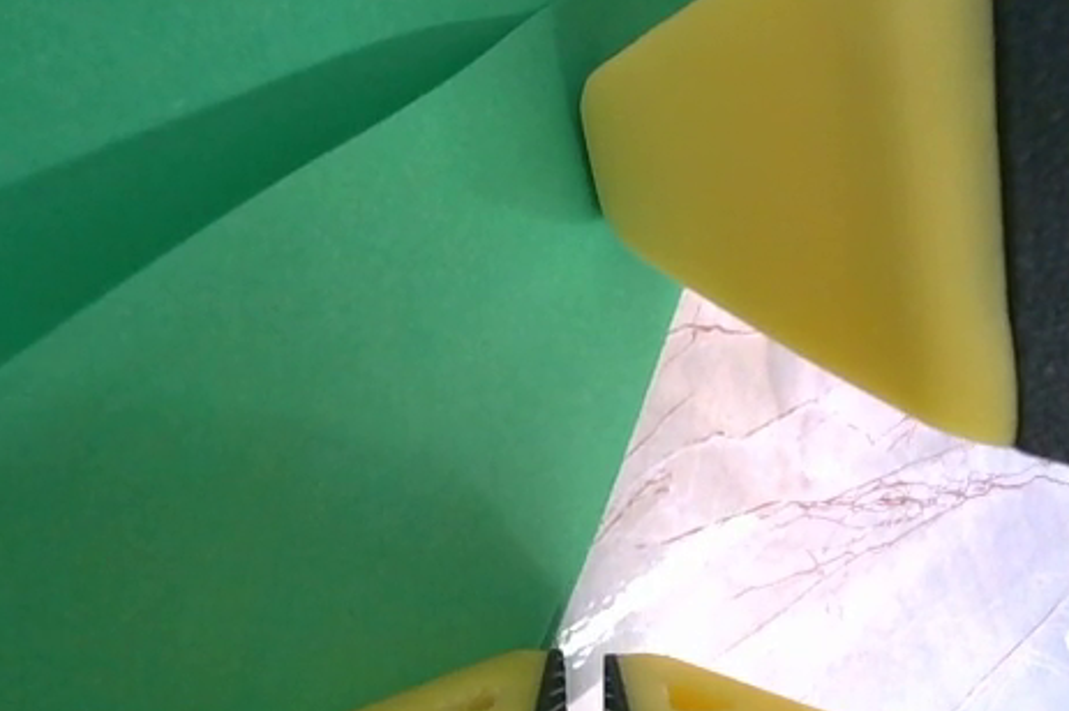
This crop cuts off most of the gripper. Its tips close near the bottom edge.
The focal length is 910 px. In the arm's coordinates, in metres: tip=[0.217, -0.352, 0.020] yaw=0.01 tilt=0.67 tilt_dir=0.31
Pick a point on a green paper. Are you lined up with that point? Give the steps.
Green paper: pixel (296, 479)
Going straight down, the gripper lands at: (561, 683)
Gap right in the image ≈ -0.027 m
Gap up in the image ≈ 0.031 m
Image right, in the arm's axes = (cos(yaw), sin(yaw)) = (cos(0.01), sin(0.01)) = (1.000, 0.010)
Image up, in the arm's axes = (-sin(yaw), cos(yaw)) = (-0.010, 1.000)
Move = gap right * image right + gap up * image up = -0.027 * (1.000, 0.010) + 0.031 * (-0.010, 1.000) = (-0.027, 0.031) m
Goal = tip + move = (0.217, -0.352) + (-0.027, 0.031) = (0.190, -0.321) m
Length of the move = sqrt((-0.027)^2 + 0.031^2) = 0.041 m
Lined up (within 0.02 m)? 0.041 >= 0.02, so no
